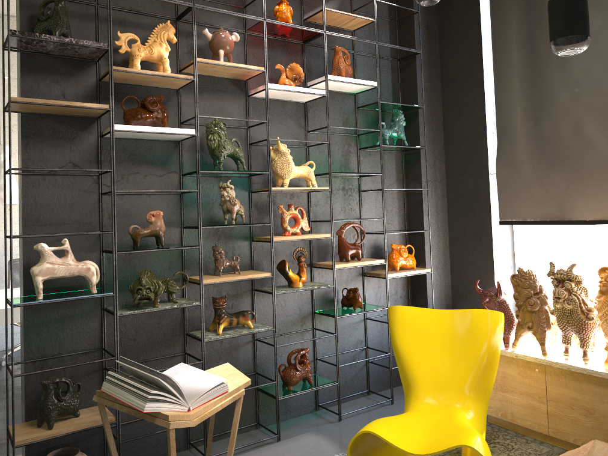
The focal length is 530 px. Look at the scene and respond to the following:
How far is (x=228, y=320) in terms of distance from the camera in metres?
3.36

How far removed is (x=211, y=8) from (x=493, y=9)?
2.27 metres

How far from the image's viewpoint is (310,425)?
3752mm

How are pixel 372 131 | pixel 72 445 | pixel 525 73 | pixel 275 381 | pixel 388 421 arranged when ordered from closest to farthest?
pixel 388 421
pixel 72 445
pixel 275 381
pixel 525 73
pixel 372 131

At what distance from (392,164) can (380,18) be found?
124 cm

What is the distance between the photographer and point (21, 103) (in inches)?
103

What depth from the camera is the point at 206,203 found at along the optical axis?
3.50 metres

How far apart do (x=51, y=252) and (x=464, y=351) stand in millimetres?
2266

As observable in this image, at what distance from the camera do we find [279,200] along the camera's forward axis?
3.81 meters

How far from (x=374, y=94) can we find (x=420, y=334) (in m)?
2.13

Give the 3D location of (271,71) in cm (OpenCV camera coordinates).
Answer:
(-23, -113, 377)

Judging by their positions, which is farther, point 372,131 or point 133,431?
point 372,131

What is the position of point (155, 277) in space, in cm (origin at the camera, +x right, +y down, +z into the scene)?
(-87, 29, 314)

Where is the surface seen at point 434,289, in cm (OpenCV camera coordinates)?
(109, 51, 446)

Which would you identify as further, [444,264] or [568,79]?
[444,264]

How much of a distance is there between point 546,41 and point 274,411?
3245 mm

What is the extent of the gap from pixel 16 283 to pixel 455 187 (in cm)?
330

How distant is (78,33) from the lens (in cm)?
302

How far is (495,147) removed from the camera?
13.9 ft

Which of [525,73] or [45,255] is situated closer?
[45,255]

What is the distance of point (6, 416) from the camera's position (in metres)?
2.86

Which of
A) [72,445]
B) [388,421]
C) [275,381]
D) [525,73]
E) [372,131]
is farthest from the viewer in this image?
[372,131]

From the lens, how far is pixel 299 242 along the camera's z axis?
3.91 m
